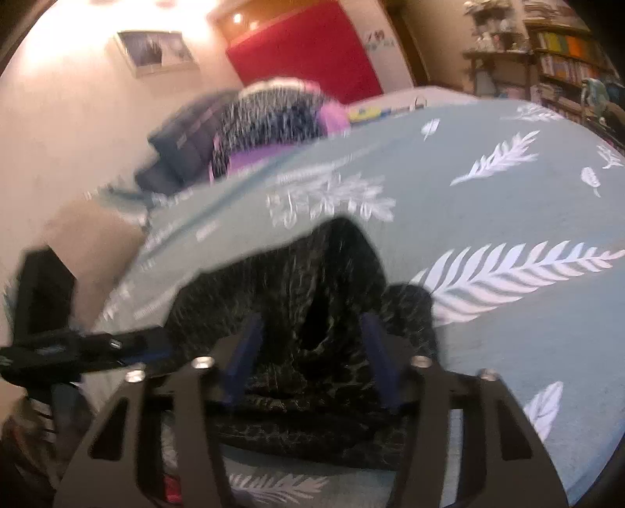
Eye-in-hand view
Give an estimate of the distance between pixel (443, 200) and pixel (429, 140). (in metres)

Around 0.236 m, point to point.

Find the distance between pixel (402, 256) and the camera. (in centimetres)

Pixel (402, 256) sits about 26.2 cm away.

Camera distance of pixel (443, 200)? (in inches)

Its depth is about 11.7 in.

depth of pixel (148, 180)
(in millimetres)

1121 mm, roughly.

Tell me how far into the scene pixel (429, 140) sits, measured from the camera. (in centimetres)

The camera is 43.7 cm from pixel (429, 140).

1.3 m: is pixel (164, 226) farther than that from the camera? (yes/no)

No

